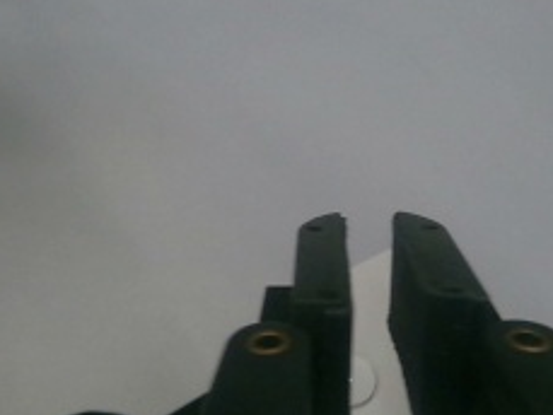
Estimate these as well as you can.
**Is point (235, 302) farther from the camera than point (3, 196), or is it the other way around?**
point (3, 196)

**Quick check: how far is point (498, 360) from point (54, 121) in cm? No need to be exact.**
24

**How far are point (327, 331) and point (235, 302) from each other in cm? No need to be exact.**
13

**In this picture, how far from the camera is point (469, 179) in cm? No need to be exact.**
22

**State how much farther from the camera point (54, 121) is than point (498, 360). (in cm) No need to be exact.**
20

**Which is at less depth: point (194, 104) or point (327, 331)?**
point (327, 331)

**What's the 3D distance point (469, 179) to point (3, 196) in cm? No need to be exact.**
20

